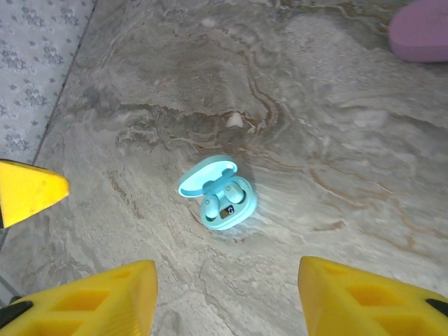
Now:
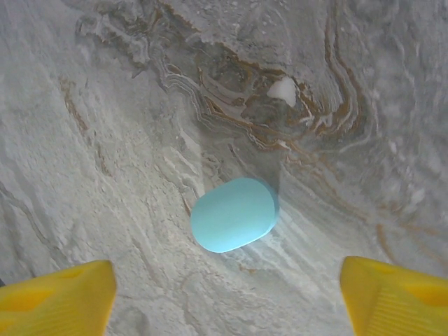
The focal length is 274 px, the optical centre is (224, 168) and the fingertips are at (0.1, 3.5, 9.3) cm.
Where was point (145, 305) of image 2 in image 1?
[177, 304]
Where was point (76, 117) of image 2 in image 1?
[119, 190]
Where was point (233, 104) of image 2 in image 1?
[209, 140]
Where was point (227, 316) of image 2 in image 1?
[235, 283]
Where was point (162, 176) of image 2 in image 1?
[175, 202]
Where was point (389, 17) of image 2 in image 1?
[277, 62]
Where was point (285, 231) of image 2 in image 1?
[257, 201]
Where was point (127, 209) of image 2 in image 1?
[156, 236]
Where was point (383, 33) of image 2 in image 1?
[277, 70]
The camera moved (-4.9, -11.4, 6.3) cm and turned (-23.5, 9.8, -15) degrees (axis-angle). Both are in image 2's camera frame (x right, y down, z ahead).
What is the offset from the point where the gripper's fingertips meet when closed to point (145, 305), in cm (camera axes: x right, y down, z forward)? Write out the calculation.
Match in image 1: (177, 304)
Lens distortion: small
With the camera's turn undone = (177, 304) rotated by (23.5, -9.8, 15) degrees = (116, 165)
Parallax in y = 165 - 305 = -140 px
Pixels from centre = 165 - 168 = -3 px
Depth = (focal length × move down - pixels from centre × move ahead) / parallax = (274 × (-11.4) - (-3) × 6.3) / (-140) = (-3123.6 - (-18.9)) / (-140) = -3104.7 / (-140) = 22.2 cm
Right of the camera ≈ -6.4 cm
Down from the camera ≈ 11.3 cm
From the fingertips = (right, down, depth) - fingertips = (-6.4, 11.3, 22.2) - (0.1, 3.5, 9.3) = (-6.5, 7.8, 12.9) cm
Is that point where the fingertips would close? no
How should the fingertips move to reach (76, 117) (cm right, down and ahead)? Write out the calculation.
Match in image 1: (119, 190)
Lens distortion: small
With the camera's turn undone = (119, 190) rotated by (23.5, -9.8, 15) degrees = (63, 31)
Parallax in y = 31 - 117 = -86 px
Pixels from centre = 31 - 168 = -137 px
Depth = (focal length × move down - pixels from centre × move ahead) / parallax = (274 × (-11.4) - (-137) × 6.3) / (-86) = (-3123.6 - (-863.1)) / (-86) = -2260.5 / (-86) = 26.3 cm
Right of the camera ≈ -14.4 cm
Down from the camera ≈ -5.0 cm
From the fingertips = (right, down, depth) - fingertips = (-14.4, -5.0, 26.3) - (0.1, 3.5, 9.3) = (-14.5, -8.5, 17.0) cm
Is that point where the fingertips would close? no
